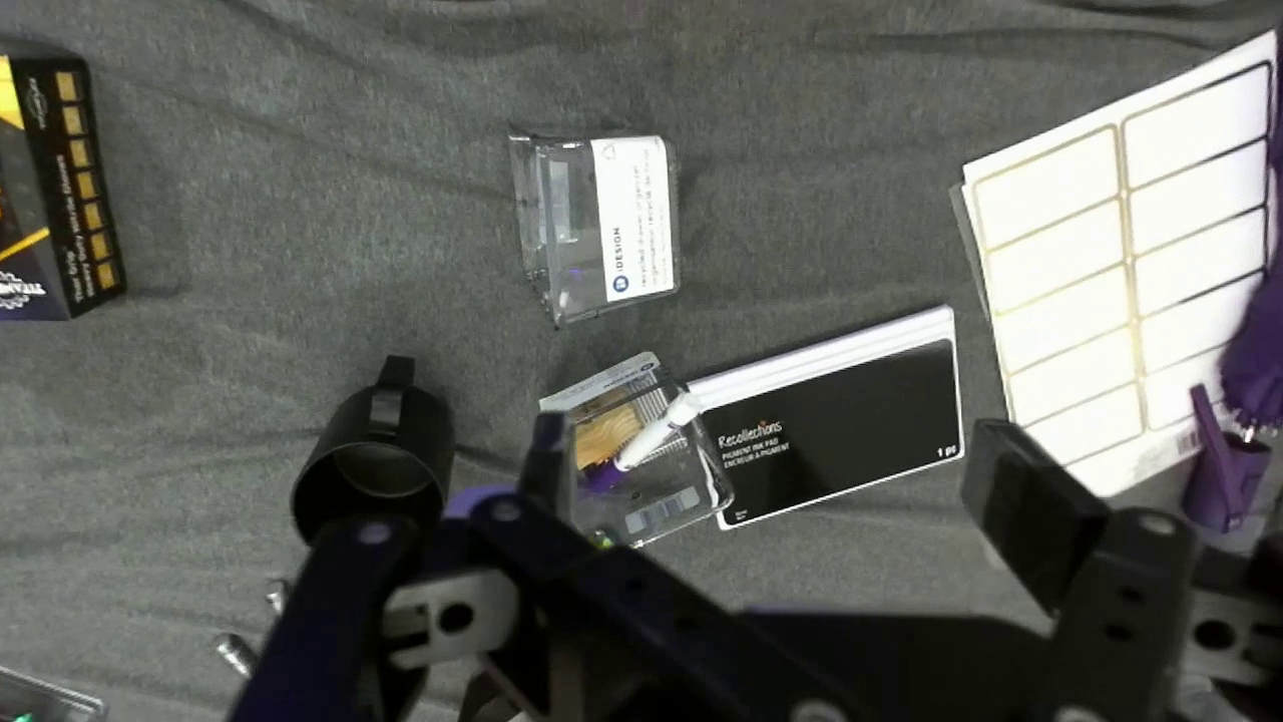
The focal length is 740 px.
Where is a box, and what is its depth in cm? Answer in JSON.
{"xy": [60, 252], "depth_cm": 39.6}
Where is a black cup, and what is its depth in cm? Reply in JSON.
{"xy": [376, 472], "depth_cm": 49.6}
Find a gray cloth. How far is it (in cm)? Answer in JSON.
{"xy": [305, 116], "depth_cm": 43.3}
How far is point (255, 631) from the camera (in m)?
0.565
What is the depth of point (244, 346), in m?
0.482
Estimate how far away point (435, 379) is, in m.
0.510
